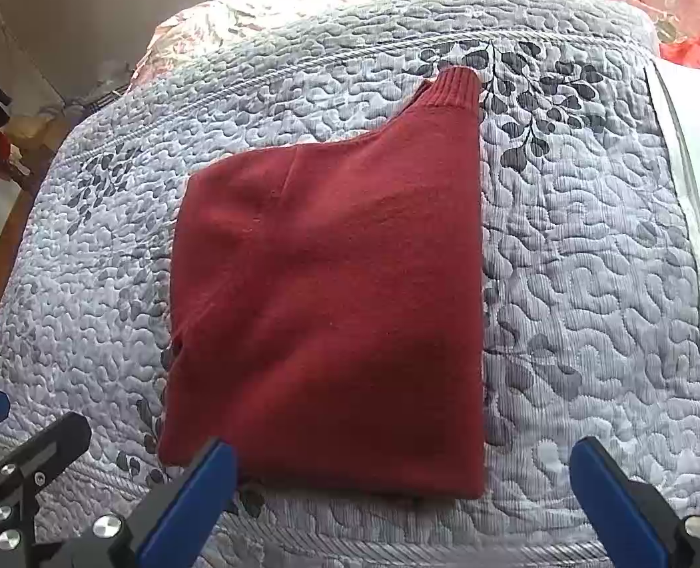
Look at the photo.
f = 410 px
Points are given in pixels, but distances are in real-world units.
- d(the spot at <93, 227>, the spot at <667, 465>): 71.1 cm.
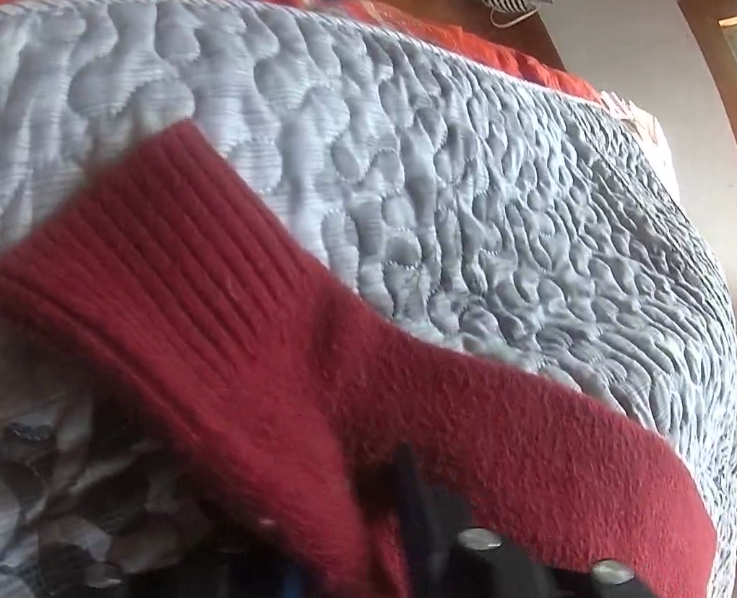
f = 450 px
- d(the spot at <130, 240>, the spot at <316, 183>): 7.8 cm.
